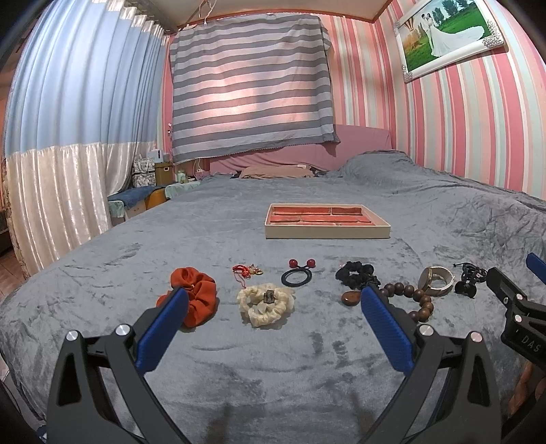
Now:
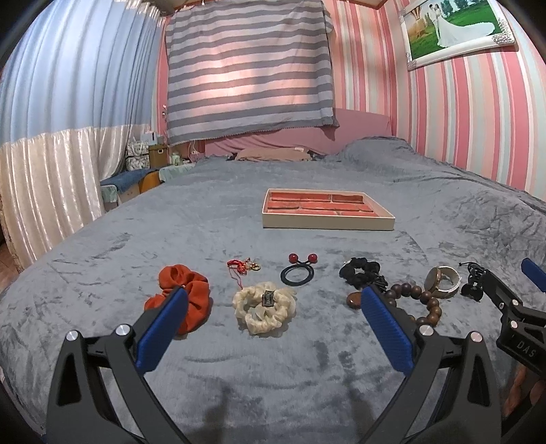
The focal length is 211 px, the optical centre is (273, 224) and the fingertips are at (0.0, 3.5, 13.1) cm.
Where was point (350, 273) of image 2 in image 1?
[345, 275]
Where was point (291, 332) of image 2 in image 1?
[290, 325]
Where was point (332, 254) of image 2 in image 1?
[329, 260]
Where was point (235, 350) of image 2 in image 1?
[238, 340]
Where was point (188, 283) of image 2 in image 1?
[197, 283]
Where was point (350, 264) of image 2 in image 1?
[346, 267]
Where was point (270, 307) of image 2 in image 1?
[271, 303]
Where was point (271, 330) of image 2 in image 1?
[271, 322]
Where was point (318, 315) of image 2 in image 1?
[314, 311]
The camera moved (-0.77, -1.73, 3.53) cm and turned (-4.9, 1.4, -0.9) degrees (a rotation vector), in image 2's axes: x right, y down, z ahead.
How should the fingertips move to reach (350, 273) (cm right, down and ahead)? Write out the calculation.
Same point in image 1: (345, 275)
Lens distortion: small
Without the rotation = (345, 275) rotated by (4.9, -1.4, 0.9) degrees = (337, 257)
Disparity in y = 257 - 273 = -16 px
Pixels from centre = 257 - 224 = 33 px
Depth = (focal length · move down - pixels from centre · move ahead) / disparity = (211 · (-1.73) - 33 · 3.53) / (-16) = (-365.03 - 116.49) / (-16) = -481.52 / (-16) = 30.1 cm
Right of the camera ≈ 11.7 cm
Down from the camera ≈ 7.6 cm
From the fingertips = (right, down, depth) - fingertips = (11.7, 7.6, 30.1) - (0.0, 3.5, 13.1) = (11.7, 4.1, 17.0) cm
If I closed now, would that point be between the fingertips? no
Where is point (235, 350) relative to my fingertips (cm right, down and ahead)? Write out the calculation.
Same point in image 1: (238, 340)
Lens distortion: too large to triangulate
Estimated depth ≈ 19.1 cm
Right of the camera ≈ -4.1 cm
Down from the camera ≈ 13.4 cm
From the fingertips = (right, down, depth) - fingertips = (-4.1, 13.4, 19.1) - (0.0, 3.5, 13.1) = (-4.1, 9.9, 6.0) cm
If I closed now, would that point be between the fingertips? no
